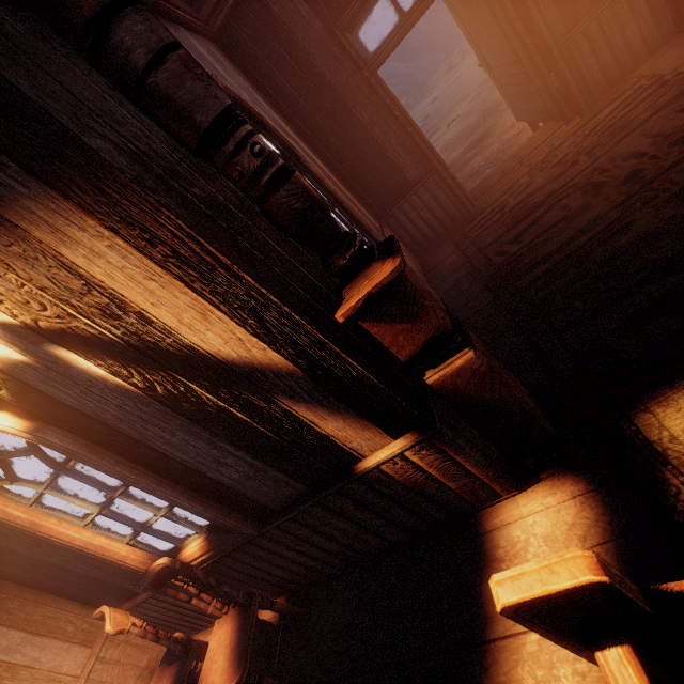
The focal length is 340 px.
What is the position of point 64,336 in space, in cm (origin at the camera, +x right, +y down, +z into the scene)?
(-127, -3, 157)

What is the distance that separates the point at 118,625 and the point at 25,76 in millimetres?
3238

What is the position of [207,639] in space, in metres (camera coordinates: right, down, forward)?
(-1.36, 3.02, 3.47)

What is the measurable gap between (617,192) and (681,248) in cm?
104

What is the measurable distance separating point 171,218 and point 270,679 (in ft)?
9.51

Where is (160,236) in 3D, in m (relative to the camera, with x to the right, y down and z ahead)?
(-0.69, -0.40, 1.30)

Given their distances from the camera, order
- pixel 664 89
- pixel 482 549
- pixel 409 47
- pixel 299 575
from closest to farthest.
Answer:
pixel 482 549 < pixel 299 575 < pixel 664 89 < pixel 409 47

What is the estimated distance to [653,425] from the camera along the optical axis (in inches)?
70.5

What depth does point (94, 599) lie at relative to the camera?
10.8 feet

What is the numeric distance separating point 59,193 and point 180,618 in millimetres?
4021

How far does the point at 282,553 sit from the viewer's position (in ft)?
8.57

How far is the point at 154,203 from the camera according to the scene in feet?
4.03

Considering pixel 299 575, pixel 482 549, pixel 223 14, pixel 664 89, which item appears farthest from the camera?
pixel 223 14

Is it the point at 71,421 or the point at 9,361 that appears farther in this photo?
the point at 71,421

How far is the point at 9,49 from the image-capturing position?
1135 mm

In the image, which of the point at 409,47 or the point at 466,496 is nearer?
the point at 466,496

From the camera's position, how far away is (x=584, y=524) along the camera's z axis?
179 cm

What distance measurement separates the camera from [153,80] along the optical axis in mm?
1063

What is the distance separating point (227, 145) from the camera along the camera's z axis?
1181mm

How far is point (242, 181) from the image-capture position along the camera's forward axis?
1250 millimetres

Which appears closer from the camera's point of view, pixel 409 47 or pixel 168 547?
pixel 168 547

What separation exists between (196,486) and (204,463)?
270 millimetres

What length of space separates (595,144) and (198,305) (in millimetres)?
4515
